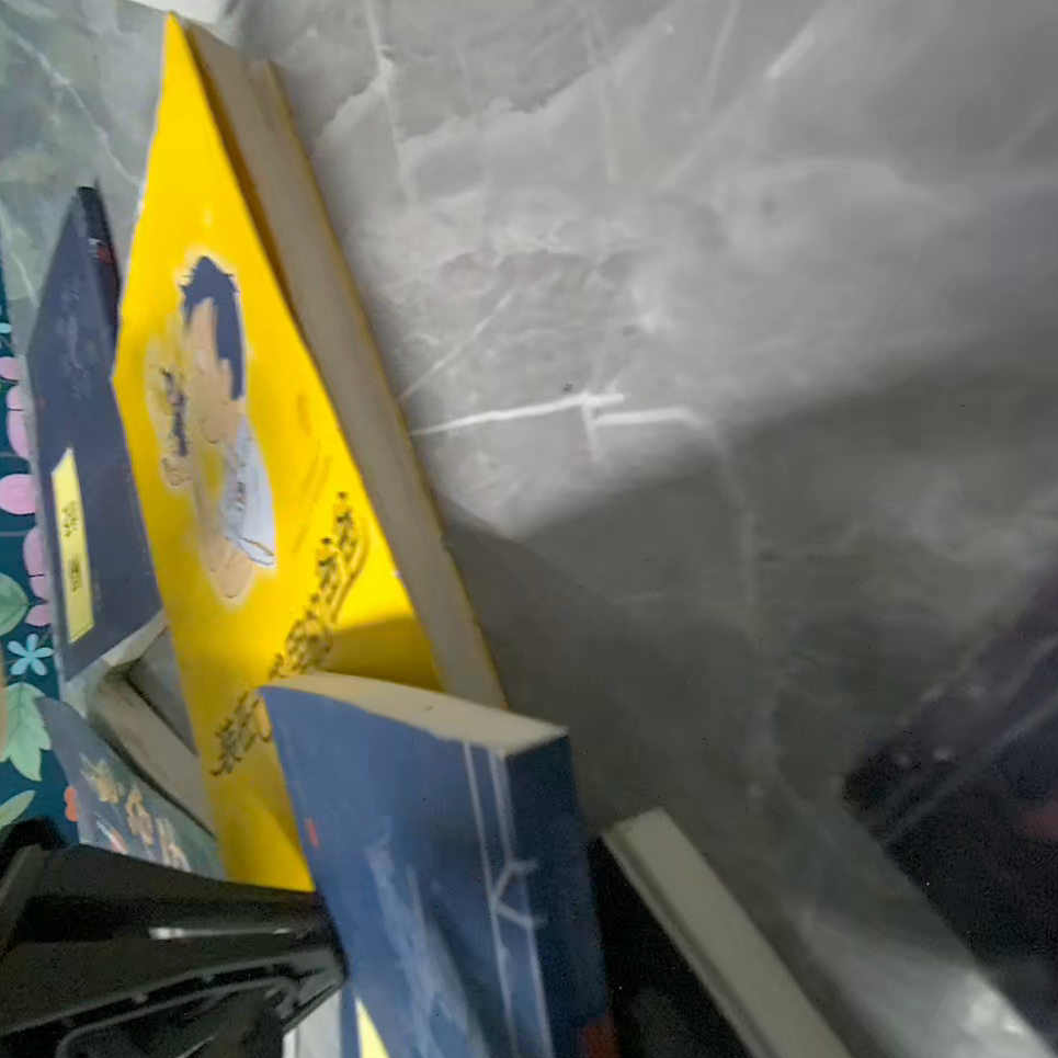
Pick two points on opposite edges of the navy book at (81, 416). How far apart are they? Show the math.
Actual size ≈ 19.5 cm
Opposite edges: (60, 237), (112, 664)
Apparent size = √((112 − 60)² + (664 − 237)²) = 430 px
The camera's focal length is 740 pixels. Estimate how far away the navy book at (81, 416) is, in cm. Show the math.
Distance from the camera = focal length × actual size / apparent size = 740 × 19.5 / 430 = 33.6 cm
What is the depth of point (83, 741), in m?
0.37
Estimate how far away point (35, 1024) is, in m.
0.17
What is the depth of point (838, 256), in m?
0.10
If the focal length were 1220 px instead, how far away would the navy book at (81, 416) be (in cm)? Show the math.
Distance from the camera = focal length × actual size / apparent size = 1220 × 19.5 / 430 = 55.3 cm
